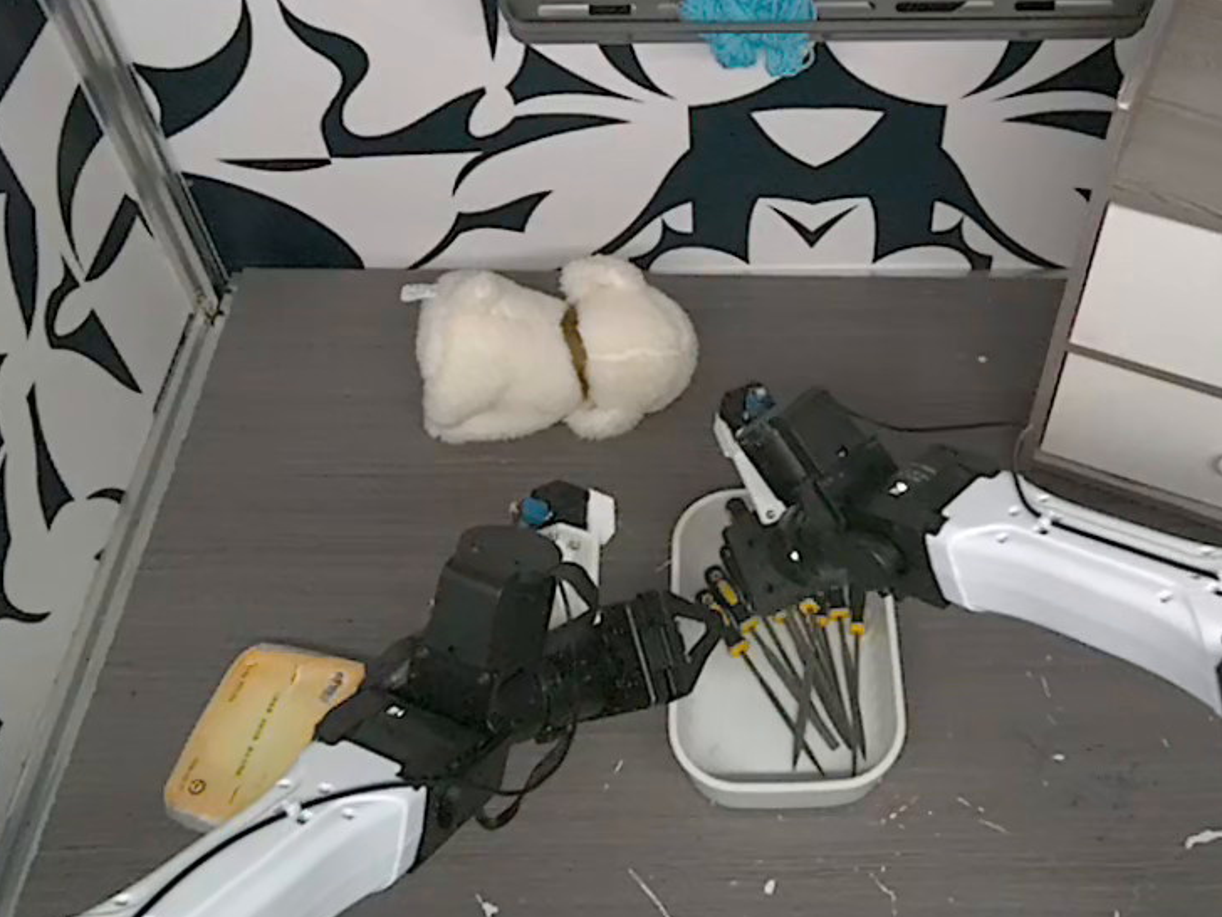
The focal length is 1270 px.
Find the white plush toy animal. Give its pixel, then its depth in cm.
(499, 358), 101.0 cm
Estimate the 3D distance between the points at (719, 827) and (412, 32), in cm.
67.7
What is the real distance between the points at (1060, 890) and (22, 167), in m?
0.92
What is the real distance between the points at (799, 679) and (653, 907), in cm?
19.5
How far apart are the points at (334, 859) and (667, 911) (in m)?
0.36
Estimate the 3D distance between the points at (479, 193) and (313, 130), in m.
0.15
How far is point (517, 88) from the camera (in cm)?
110.7
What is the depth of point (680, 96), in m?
1.12
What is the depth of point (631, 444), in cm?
108.4
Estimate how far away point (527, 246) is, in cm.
123.5
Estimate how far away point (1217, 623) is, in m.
0.54
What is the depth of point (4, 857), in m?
0.93
